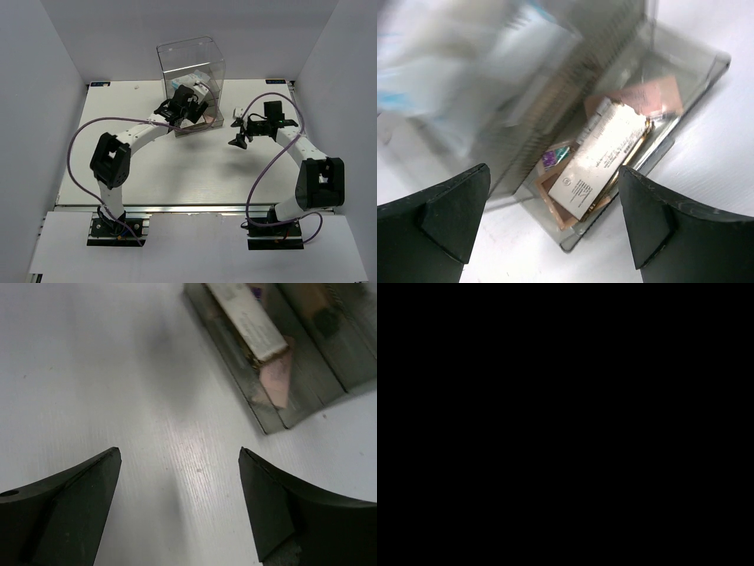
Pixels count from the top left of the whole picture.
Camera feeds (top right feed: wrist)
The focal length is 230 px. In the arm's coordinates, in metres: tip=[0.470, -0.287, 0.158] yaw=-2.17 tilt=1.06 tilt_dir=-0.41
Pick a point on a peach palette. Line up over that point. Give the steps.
Peach palette: pixel (560, 209)
Spot straight below the gripper: (587, 172)
Gap right in the image ~ -0.035 m
Gap up in the image ~ -0.041 m
Image right, in the arm's axes = (cos(yaw), sin(yaw)) = (cos(-2.17), sin(-2.17)) = (-0.564, -0.826)
Image up, in the arm's axes = (-sin(yaw), cos(yaw)) = (0.826, -0.564)
Move = gap right * image right + gap up * image up = -0.035 * (-0.564, -0.826) + (-0.041) * (0.826, -0.564) = (-0.014, 0.052) m
Goal = tip + move = (0.470, -0.287) + (-0.014, 0.052) = (0.456, -0.235) m
Length of the move = sqrt((-0.014)**2 + 0.052**2) = 0.054 m
Lined up to begin with (within 0.02 m)? 0.054 >= 0.02, so no
